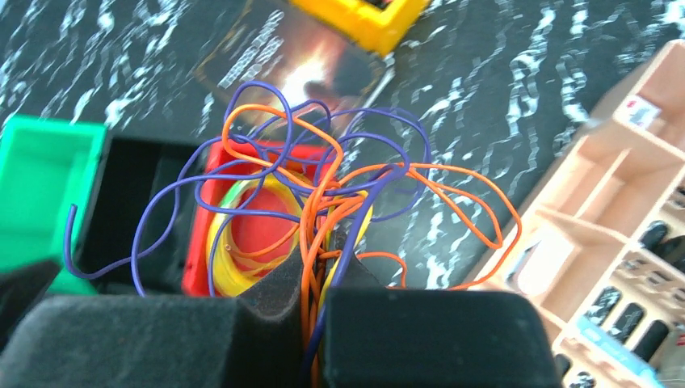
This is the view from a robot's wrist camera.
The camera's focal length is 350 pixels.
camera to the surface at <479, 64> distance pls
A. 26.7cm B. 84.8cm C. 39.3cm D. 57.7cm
C
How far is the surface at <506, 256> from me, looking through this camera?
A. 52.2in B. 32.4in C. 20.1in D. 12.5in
D
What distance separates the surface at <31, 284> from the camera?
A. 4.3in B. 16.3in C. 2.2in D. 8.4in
D
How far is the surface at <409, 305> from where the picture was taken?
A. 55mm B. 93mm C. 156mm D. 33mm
D
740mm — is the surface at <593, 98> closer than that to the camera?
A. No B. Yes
B
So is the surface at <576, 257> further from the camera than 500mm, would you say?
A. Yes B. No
B
